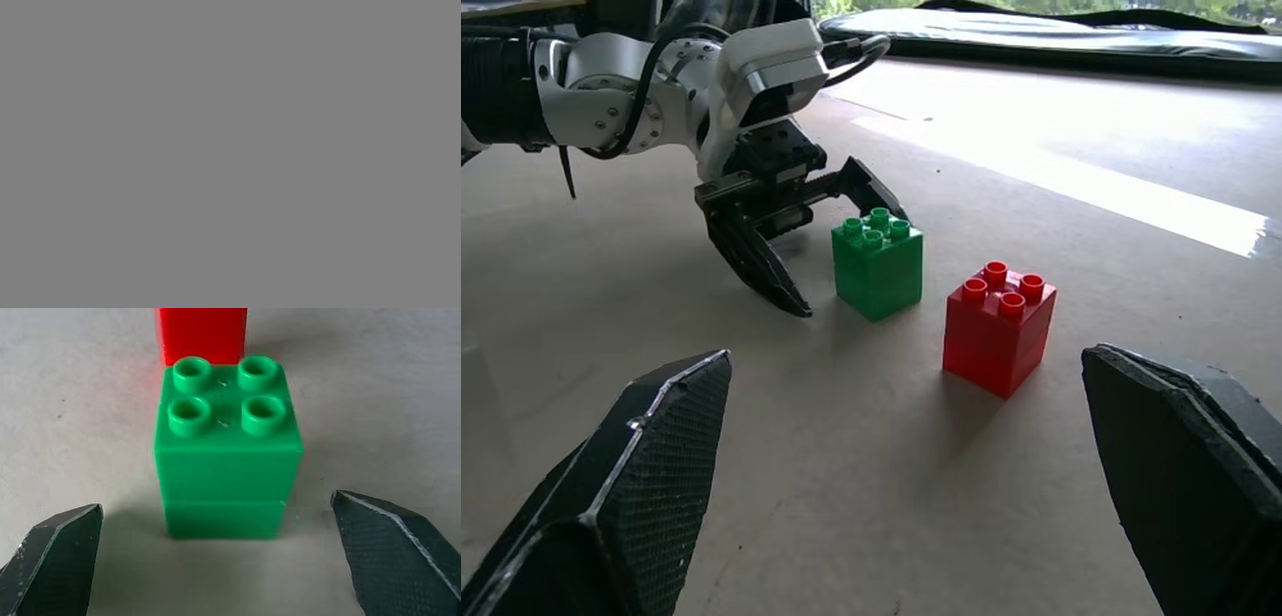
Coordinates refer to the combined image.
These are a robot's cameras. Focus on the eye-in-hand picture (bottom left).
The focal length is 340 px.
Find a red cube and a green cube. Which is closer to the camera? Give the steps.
Red cube: pixel (202, 323), depth ≈ 11.7 cm
Green cube: pixel (226, 458), depth ≈ 7.3 cm
Comparison: 7.3 < 11.7
Closer: green cube
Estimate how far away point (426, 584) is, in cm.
6.1
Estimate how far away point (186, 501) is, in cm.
8.5
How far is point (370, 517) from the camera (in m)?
0.079
